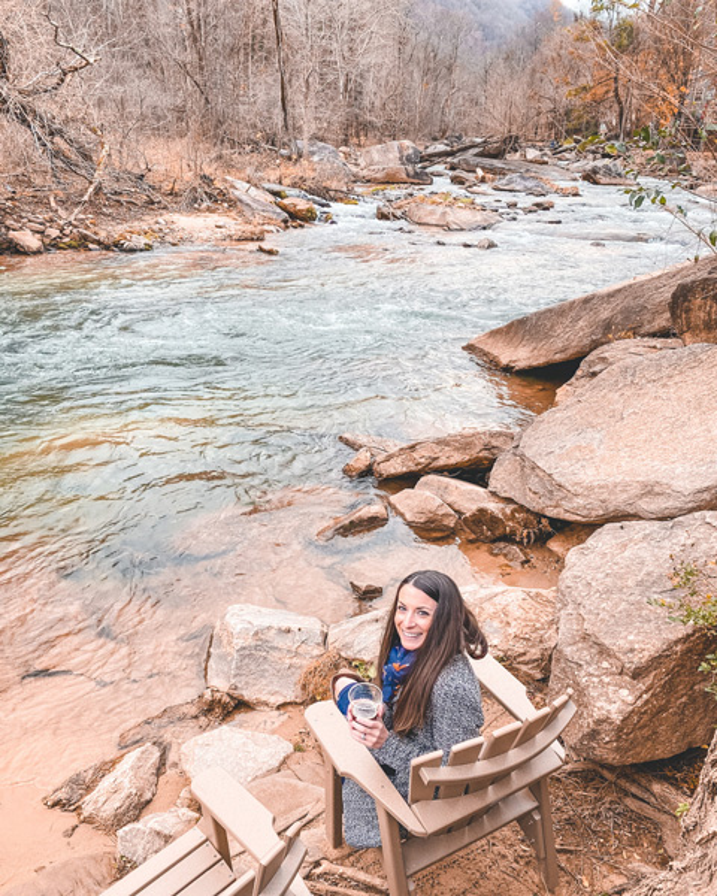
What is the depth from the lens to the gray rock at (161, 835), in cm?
267.2
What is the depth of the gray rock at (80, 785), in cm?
317.4
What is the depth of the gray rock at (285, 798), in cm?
292.2
